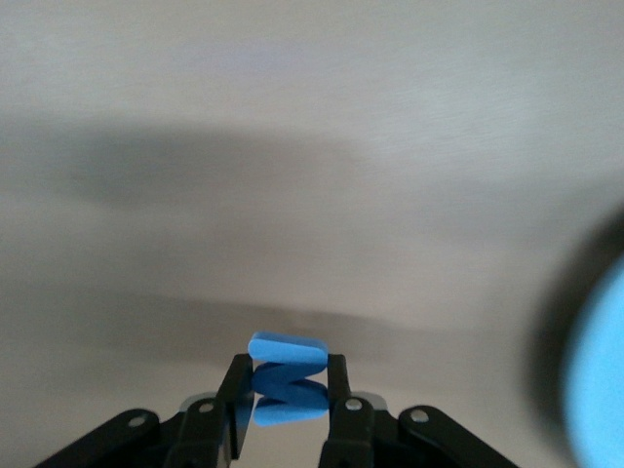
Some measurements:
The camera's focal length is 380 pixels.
<question>How far away does pixel 175,266 sit from the point where this was shot? Answer in a sentence.</question>
<answer>The camera's distance to pixel 175,266 comes out to 18.2 centimeters.</answer>
<question>Depth to pixel 132,158, please. Answer in a sentence.</question>
<answer>Relative to the camera, pixel 132,158 sits at a depth of 16.9 centimeters.</answer>
<question>Give the depth of pixel 66,188 relative to the camera. Answer in a sentence.</question>
<answer>The depth of pixel 66,188 is 17.2 centimeters.</answer>
<question>Report the depth value at pixel 197,79. Answer in a sentence.</question>
<answer>Looking through the camera, pixel 197,79 is about 16.2 centimeters away.</answer>
<question>Checking: how far is pixel 504,91 from my camera right now? Answer in a sentence.</question>
<answer>From the lens, pixel 504,91 is about 16.6 centimeters away.</answer>
